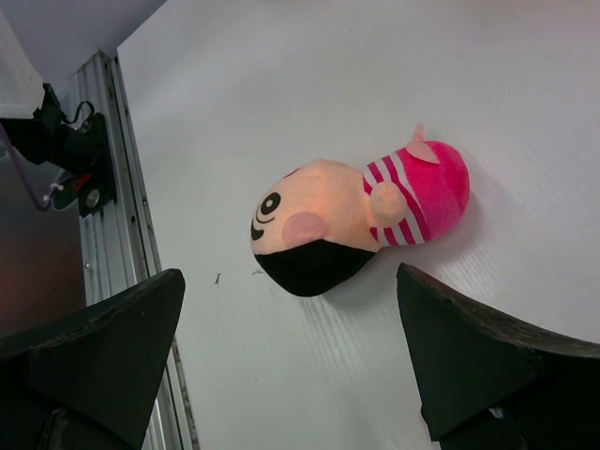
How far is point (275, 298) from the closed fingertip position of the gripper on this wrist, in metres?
0.216

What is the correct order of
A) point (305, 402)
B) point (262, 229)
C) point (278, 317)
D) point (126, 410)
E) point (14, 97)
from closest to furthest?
point (126, 410) → point (262, 229) → point (305, 402) → point (278, 317) → point (14, 97)

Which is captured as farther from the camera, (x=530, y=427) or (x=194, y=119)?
(x=194, y=119)

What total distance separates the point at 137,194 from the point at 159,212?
6.9 cm

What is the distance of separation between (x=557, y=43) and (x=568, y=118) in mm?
76

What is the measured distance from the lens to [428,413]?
113 mm

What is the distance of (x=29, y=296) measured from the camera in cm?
55.5

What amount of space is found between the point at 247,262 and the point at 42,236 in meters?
0.419

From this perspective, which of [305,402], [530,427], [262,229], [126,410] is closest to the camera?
[530,427]

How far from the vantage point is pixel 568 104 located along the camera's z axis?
293 mm

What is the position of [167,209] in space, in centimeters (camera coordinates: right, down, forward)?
(-17.3, -2.3, 47.7)

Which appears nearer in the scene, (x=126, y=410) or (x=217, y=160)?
(x=126, y=410)

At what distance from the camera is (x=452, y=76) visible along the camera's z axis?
0.350 m

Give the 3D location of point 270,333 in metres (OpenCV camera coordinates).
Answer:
(-0.029, 0.099, 0.347)

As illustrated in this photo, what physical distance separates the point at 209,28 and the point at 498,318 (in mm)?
622

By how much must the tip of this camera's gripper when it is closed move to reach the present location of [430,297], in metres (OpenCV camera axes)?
(0.043, 0.001, -0.040)

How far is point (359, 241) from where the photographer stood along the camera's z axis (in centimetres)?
26.3

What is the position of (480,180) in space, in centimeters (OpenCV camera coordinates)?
(14.8, -3.9, 30.5)

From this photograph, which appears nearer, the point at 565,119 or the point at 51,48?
the point at 565,119

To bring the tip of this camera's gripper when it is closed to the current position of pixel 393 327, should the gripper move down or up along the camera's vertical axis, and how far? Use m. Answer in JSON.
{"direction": "down", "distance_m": 0.061}

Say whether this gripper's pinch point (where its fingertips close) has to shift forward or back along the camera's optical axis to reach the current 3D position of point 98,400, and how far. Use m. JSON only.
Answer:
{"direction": "back", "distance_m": 0.062}

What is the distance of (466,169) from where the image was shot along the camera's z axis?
0.260 metres

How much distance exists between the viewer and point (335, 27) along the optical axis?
447 millimetres

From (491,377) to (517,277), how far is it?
227 millimetres

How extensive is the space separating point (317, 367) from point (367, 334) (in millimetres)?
53

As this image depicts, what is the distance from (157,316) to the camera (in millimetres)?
123

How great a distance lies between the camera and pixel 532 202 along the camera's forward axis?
0.281 metres
